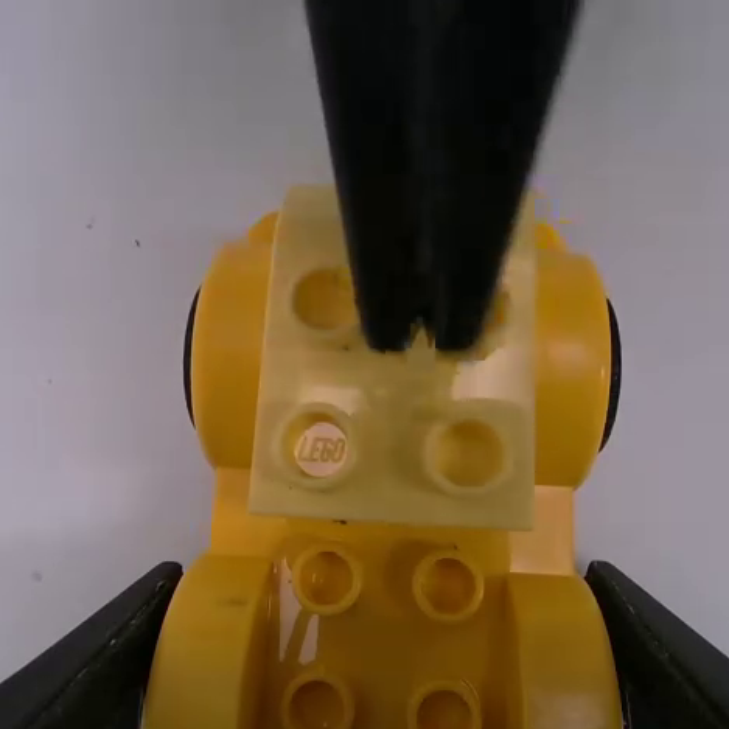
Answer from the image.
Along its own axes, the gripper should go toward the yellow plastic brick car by 0.02 m to the left and 0.04 m up.
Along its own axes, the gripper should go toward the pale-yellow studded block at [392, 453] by 0.00 m to the right and 0.04 m up.
